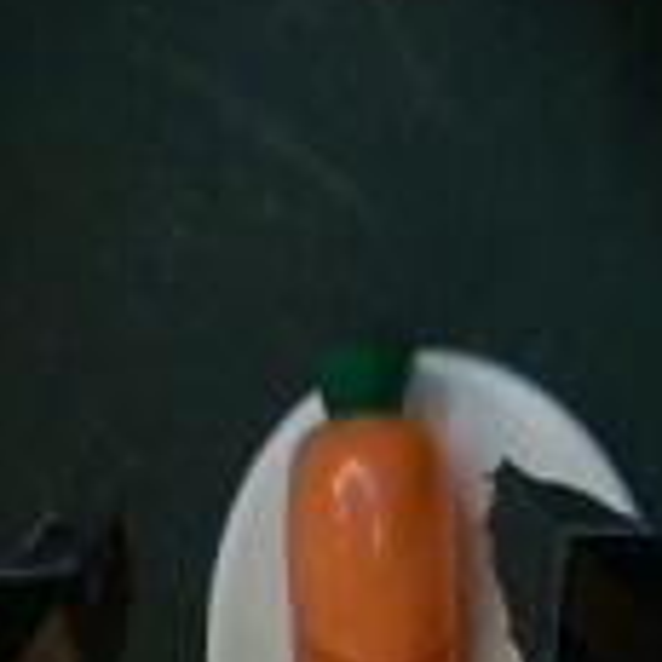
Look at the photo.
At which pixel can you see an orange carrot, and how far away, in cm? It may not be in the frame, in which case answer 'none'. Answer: (377, 647), 22.6 centimeters
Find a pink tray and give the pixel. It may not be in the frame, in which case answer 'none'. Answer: none
